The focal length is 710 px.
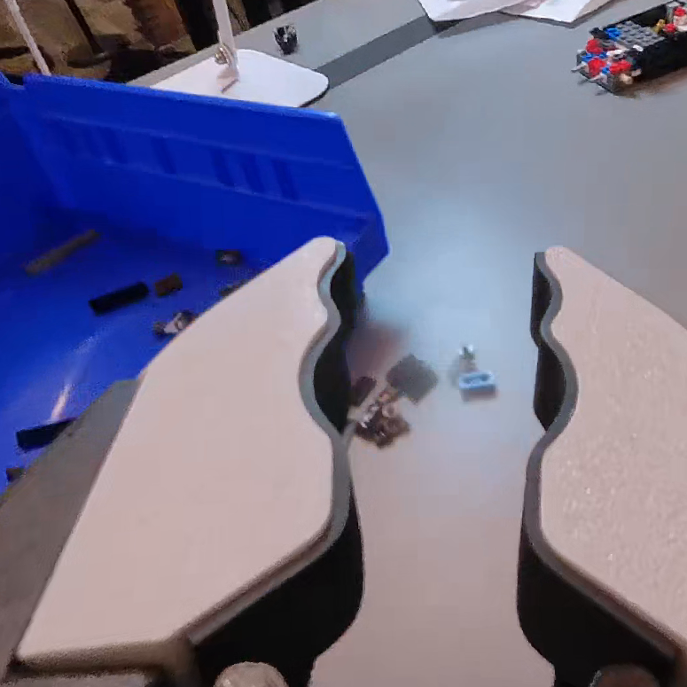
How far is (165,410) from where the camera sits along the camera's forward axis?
92 millimetres

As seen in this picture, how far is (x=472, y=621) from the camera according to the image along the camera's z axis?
0.846 feet

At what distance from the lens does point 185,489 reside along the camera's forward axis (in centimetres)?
8.1

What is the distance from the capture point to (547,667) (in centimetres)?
23.9

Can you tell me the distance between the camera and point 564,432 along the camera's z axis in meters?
0.082

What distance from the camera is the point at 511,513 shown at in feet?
0.923

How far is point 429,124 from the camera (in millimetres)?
513

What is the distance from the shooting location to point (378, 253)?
36.8 cm
